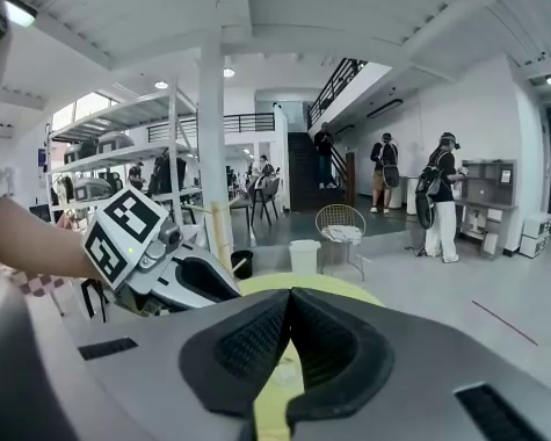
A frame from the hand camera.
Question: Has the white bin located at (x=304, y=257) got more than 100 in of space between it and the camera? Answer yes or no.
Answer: no

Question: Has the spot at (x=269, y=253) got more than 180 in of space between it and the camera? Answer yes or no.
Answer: no

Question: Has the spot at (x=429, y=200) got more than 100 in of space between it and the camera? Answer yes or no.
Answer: no

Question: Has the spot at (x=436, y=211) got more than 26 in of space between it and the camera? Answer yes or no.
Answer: yes

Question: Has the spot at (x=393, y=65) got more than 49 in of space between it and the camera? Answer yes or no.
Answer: yes

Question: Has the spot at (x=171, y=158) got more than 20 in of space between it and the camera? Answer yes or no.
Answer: yes

